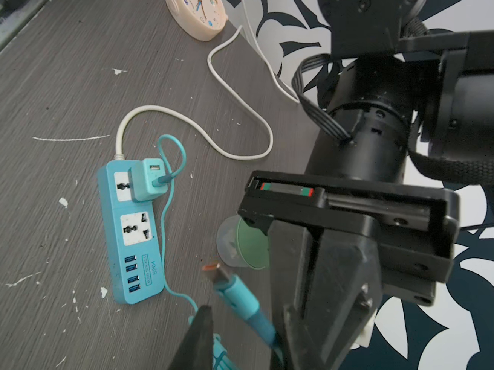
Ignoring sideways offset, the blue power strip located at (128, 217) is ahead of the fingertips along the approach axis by 18.7 centimetres.
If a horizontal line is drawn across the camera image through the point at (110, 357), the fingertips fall above it.
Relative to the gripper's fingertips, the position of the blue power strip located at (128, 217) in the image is higher.
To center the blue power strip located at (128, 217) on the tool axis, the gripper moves 16.0 centimetres to the left and 9.2 centimetres down.
